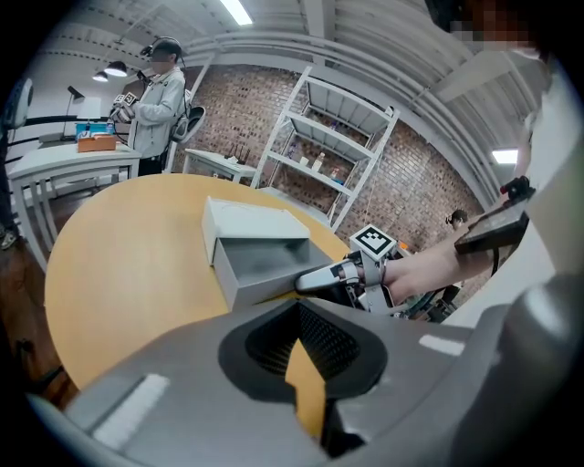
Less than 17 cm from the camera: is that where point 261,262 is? no
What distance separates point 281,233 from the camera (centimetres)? It's 27.1 cm away.
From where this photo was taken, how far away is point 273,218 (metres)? 0.322 m.
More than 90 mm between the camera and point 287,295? yes
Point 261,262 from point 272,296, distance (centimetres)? The distance is about 6.8 cm.
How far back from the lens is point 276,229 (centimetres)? The camera is 27.7 cm from point 276,229.
